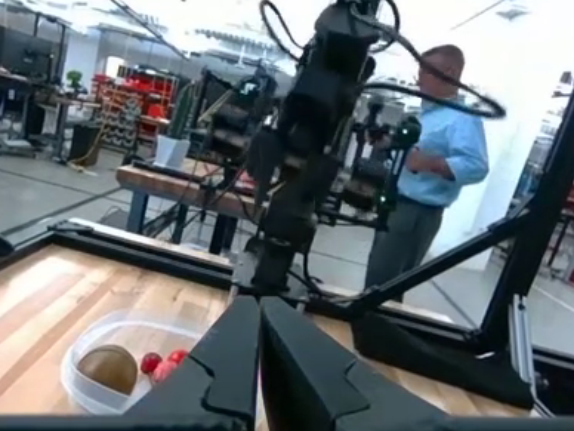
pixel (182, 162) z-depth:
1.96 meters
sensor-to-pixel (96, 85) distance:
4.82 meters
farthest of pixel (18, 261) and pixel (19, 36):
pixel (19, 36)
pixel (527, 248) depth from viewpoint:
0.75 meters
3D distance between pixel (182, 162) and pixel (18, 261):
1.38 meters
camera depth of pixel (18, 55):
4.59 meters
